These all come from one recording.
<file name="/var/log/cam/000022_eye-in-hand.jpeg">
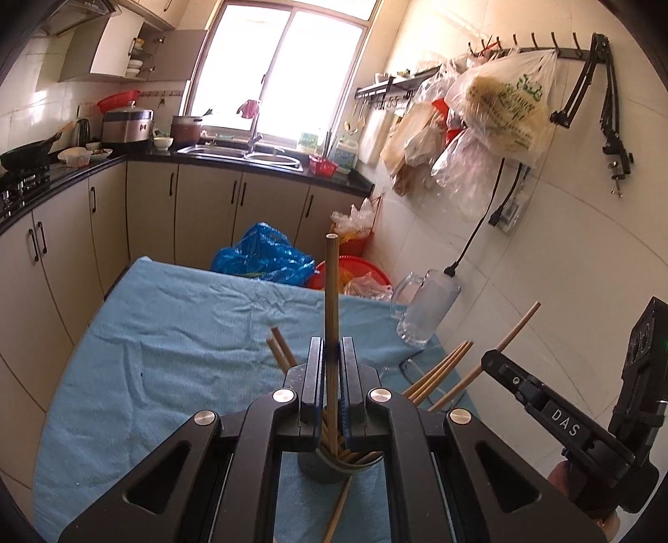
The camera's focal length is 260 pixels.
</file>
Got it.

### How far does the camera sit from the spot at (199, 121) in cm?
around 126.8 centimeters

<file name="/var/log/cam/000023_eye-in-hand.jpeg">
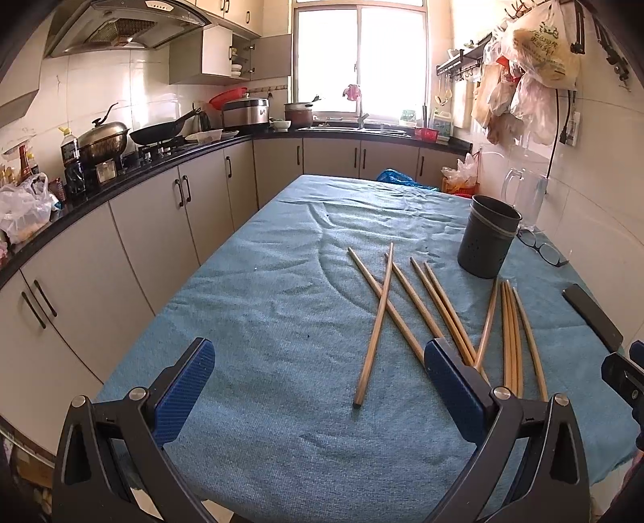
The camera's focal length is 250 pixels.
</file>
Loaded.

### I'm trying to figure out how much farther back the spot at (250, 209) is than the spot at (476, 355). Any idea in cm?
around 147.8 centimeters

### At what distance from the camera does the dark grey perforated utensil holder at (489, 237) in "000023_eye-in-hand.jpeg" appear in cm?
around 27.2 centimeters

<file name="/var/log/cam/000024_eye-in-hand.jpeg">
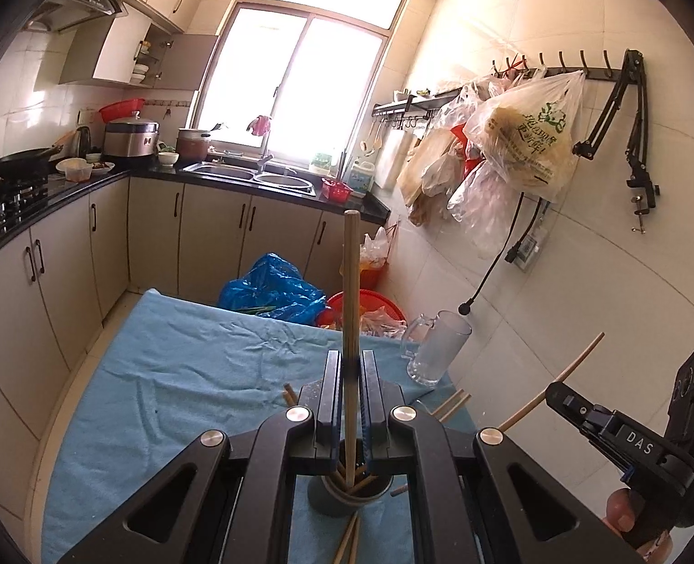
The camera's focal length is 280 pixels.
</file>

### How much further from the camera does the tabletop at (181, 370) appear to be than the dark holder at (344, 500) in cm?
around 15.4 centimeters

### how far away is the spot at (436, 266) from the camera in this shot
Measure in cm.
around 95.9 centimeters

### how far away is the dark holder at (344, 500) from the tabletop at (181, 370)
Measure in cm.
around 32.1 centimeters

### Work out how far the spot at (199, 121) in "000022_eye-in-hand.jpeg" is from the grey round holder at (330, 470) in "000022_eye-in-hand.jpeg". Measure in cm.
around 181.7 centimeters

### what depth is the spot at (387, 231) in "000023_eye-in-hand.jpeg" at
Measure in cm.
around 40.3 centimeters

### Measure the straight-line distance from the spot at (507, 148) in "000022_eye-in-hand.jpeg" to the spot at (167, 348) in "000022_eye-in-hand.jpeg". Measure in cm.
around 76.1 centimeters

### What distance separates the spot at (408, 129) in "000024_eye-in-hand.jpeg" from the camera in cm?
around 133.2 centimeters

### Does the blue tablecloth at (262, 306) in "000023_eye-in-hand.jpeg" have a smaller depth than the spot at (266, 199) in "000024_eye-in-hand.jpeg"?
yes

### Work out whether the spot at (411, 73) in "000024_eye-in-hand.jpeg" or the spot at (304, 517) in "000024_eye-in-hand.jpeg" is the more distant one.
the spot at (411, 73) in "000024_eye-in-hand.jpeg"

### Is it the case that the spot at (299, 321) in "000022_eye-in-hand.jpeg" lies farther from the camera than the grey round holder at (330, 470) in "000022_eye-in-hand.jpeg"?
yes

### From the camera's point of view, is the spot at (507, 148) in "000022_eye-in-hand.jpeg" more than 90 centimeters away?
no

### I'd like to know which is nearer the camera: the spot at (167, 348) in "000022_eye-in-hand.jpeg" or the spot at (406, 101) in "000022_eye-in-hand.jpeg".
the spot at (167, 348) in "000022_eye-in-hand.jpeg"

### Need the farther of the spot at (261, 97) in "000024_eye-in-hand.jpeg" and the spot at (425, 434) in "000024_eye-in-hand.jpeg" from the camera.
the spot at (261, 97) in "000024_eye-in-hand.jpeg"

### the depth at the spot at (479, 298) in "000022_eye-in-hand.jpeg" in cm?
around 60.7 centimeters

